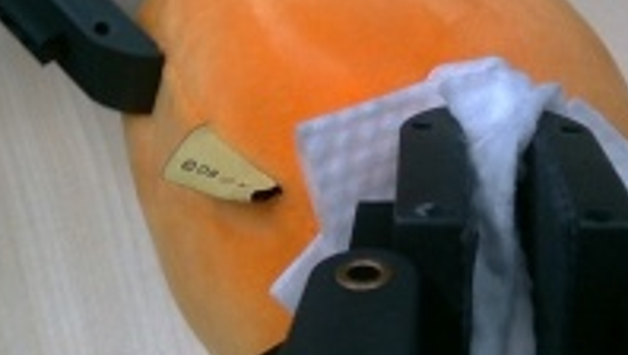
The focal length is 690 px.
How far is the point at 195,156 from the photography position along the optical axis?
0.11m

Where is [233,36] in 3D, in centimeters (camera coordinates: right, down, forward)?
(-1.4, -2.5, 12.3)

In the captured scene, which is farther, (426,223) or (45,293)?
(45,293)

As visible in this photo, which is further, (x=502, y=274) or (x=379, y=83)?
(x=379, y=83)

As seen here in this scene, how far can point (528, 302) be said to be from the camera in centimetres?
8.5

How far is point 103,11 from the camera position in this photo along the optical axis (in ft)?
0.47

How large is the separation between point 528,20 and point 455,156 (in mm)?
55

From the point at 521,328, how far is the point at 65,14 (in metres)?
0.10

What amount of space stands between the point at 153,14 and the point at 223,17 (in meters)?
0.03

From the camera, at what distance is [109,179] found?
260mm

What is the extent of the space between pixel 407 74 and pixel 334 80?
0.01 meters

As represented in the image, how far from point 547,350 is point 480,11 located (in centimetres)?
6.6

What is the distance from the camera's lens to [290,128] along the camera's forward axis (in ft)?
0.35

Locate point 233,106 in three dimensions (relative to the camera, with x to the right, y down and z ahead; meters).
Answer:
(-0.013, -0.012, 0.116)

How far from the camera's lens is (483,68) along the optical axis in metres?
0.10

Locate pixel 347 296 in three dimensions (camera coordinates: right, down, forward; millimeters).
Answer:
(3, 11, 66)

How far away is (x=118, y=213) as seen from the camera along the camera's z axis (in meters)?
0.25

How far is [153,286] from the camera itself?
0.757 feet

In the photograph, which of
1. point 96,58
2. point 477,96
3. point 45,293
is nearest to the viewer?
point 477,96

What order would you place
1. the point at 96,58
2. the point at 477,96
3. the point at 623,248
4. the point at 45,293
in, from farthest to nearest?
the point at 45,293 > the point at 96,58 > the point at 477,96 > the point at 623,248

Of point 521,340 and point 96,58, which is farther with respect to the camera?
point 96,58

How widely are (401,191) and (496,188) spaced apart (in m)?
0.02

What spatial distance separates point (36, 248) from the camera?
0.25 m
